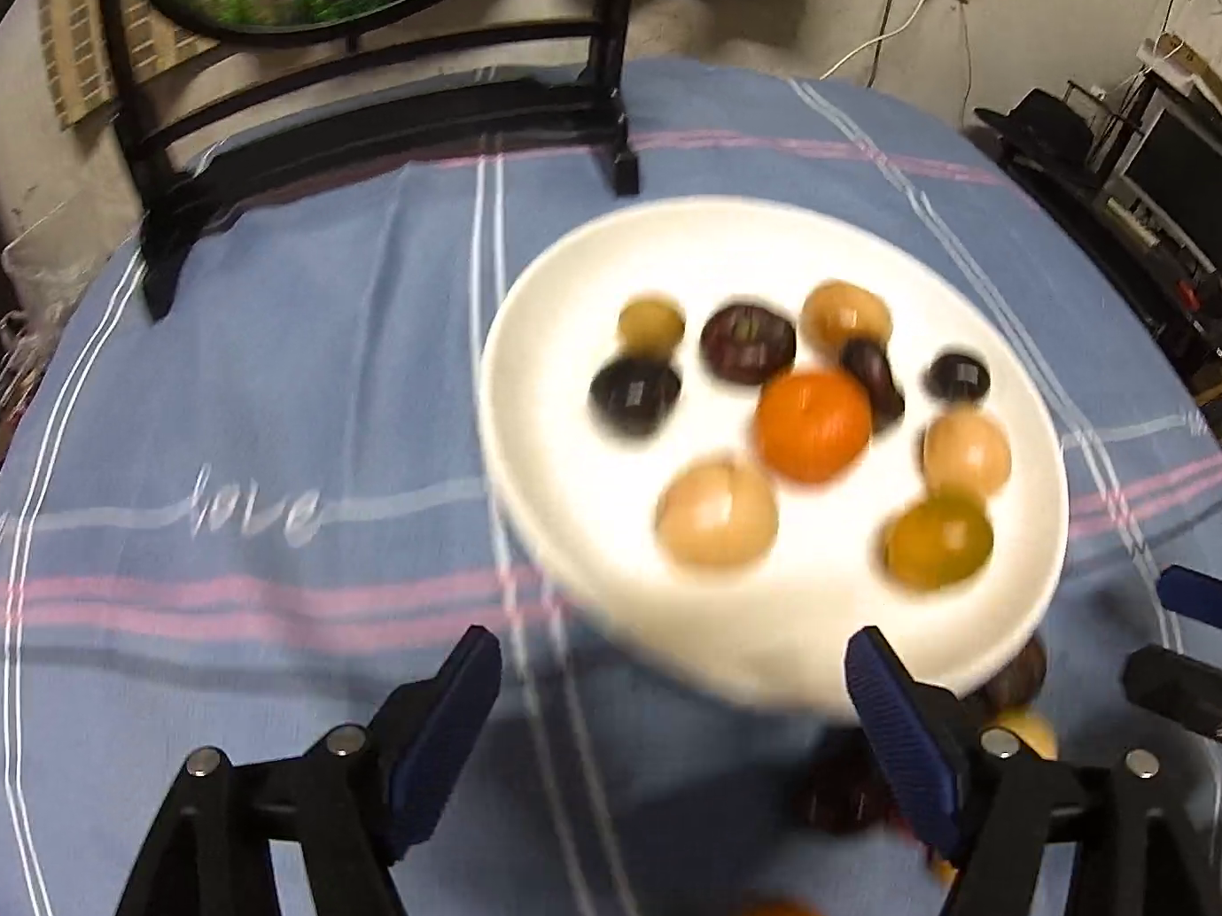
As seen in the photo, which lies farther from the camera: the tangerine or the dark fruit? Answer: the tangerine
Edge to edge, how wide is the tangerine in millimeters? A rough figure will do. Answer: about 46 mm
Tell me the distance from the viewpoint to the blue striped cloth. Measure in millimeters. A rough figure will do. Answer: about 206 mm
